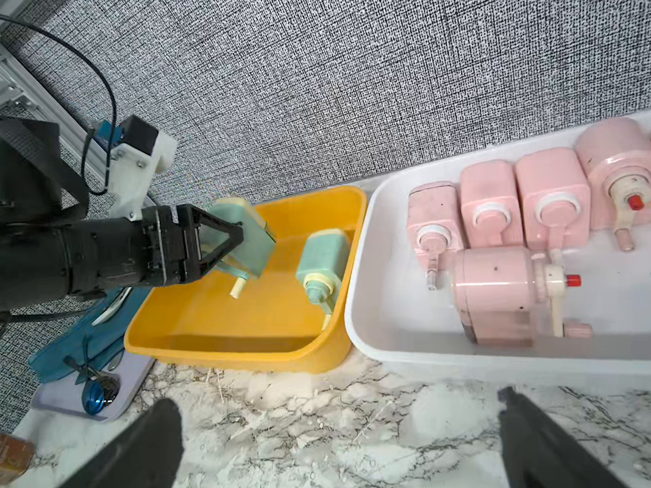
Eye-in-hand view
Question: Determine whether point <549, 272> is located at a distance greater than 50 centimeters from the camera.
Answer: Nope

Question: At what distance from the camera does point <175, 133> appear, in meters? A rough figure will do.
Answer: Approximately 0.72 meters

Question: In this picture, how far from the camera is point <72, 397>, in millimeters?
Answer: Approximately 581 millimeters

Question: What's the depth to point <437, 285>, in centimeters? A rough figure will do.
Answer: Approximately 38 centimeters

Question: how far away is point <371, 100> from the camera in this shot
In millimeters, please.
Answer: Approximately 542 millimeters

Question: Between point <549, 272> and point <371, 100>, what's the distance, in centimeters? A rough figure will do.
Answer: Approximately 39 centimeters

